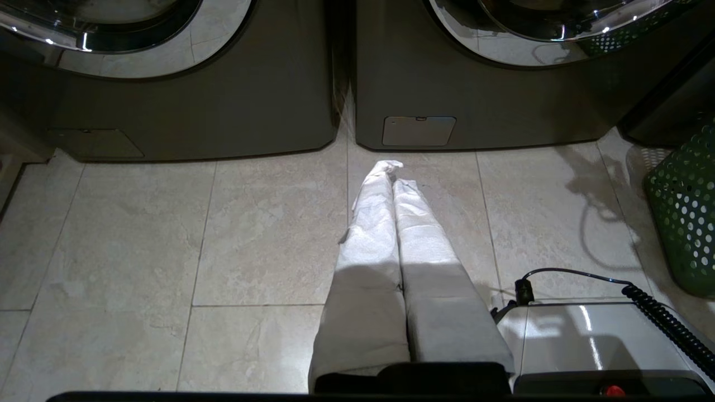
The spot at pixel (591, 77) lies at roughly 29.4 inches from the camera.
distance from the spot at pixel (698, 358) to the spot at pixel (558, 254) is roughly 14.7 inches
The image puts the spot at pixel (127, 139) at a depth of 34.7 inches.
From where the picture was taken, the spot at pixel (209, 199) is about 37.4 inches away.
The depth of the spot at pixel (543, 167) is 37.9 inches.
